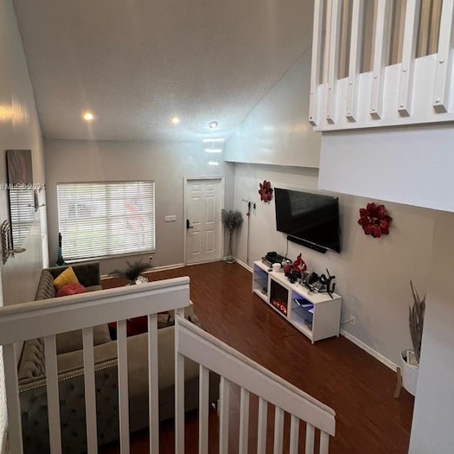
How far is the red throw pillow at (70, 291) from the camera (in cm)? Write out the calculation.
Edges: (55, 294), (85, 289)
Real size ≈ 36.7 cm
Size in pixels = √((85 - 55)² + (294 - 289)²) = 30 px
Focal length ≈ 320 px
Distance = focal length · real size / size in pixels = 320 · 36.7 / 30 = 391.5 cm
